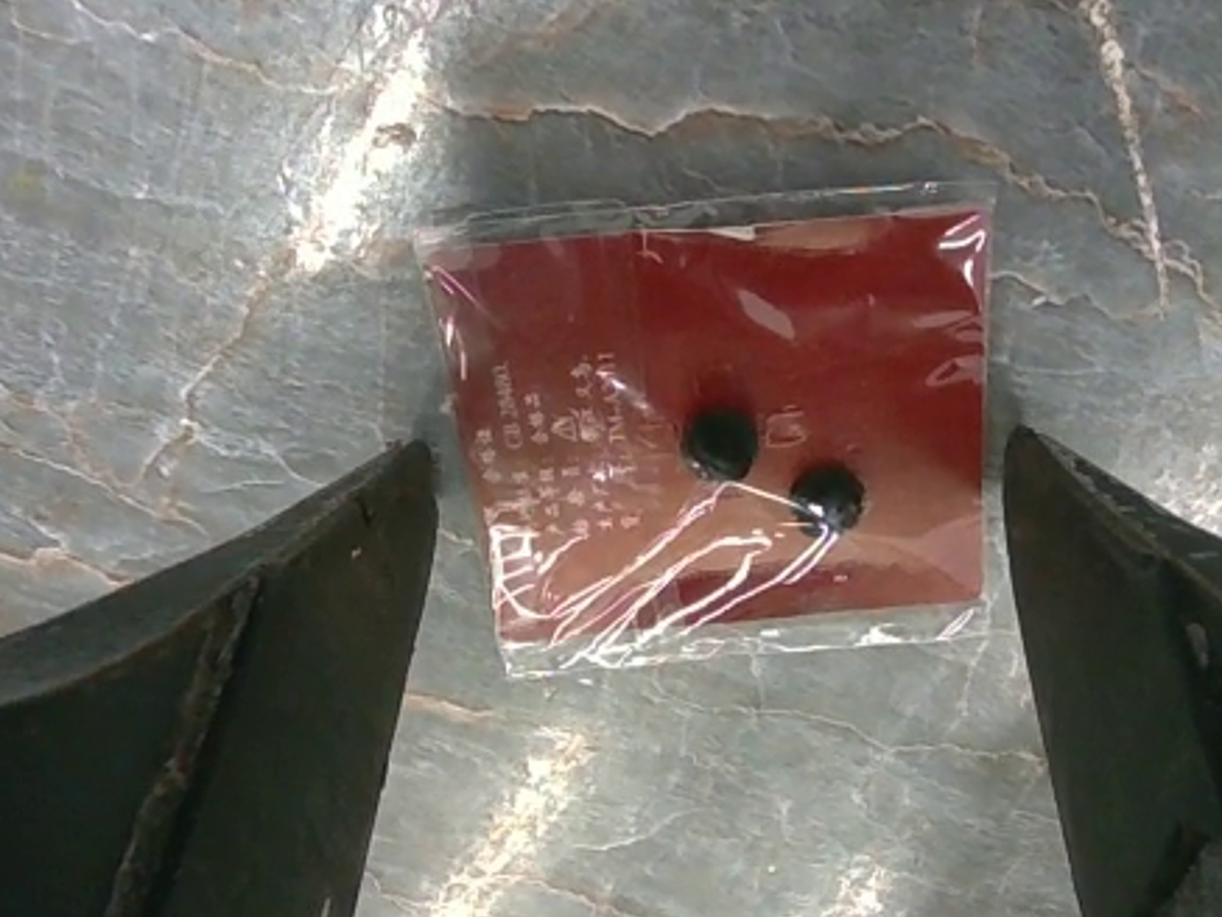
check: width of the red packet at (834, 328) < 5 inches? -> yep
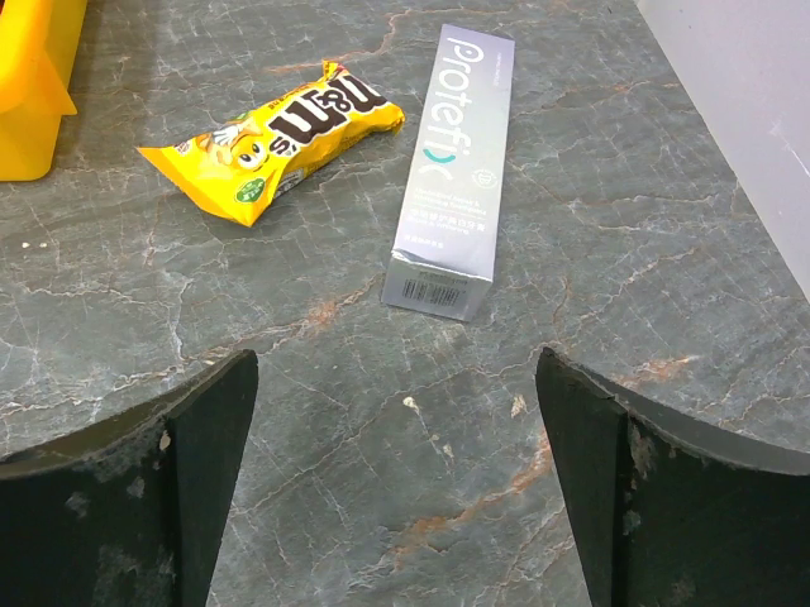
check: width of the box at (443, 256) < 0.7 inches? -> nope
